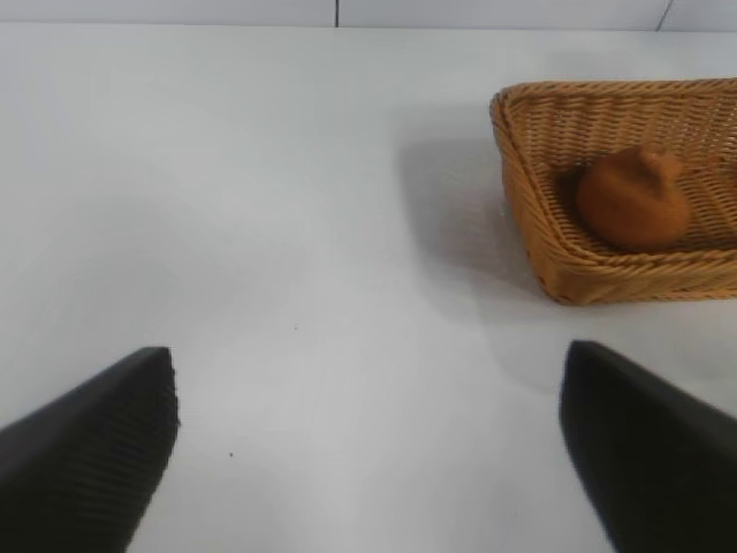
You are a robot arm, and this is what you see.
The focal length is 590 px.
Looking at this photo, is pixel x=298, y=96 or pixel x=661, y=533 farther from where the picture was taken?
pixel x=298, y=96

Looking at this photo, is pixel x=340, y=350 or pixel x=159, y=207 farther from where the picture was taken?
pixel x=159, y=207

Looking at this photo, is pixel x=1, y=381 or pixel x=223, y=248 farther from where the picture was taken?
pixel x=223, y=248

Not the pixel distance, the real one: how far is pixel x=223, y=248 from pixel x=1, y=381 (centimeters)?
16.8

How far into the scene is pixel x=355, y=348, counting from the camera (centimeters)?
41.4

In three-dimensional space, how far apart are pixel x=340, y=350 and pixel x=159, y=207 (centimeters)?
19.7

